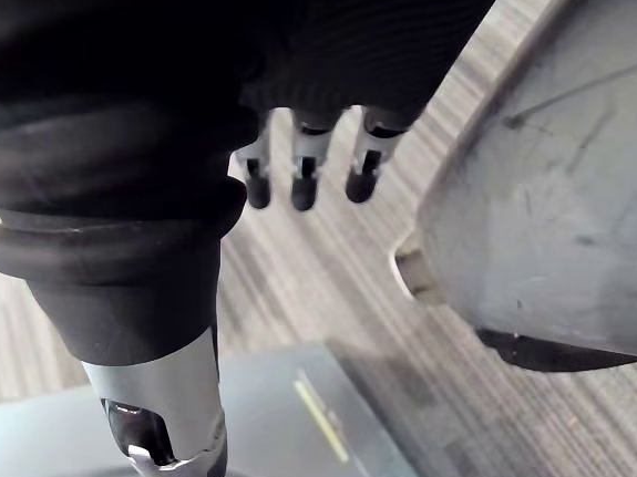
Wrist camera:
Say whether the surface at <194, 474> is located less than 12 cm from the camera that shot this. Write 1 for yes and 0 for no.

1

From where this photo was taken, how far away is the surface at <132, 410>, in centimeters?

6.6 cm.

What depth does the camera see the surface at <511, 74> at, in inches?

3.8 in.

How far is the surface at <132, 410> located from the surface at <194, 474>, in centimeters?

2.5 cm.

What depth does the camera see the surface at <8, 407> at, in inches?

7.6 in.

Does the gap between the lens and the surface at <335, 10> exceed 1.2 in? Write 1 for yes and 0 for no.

1

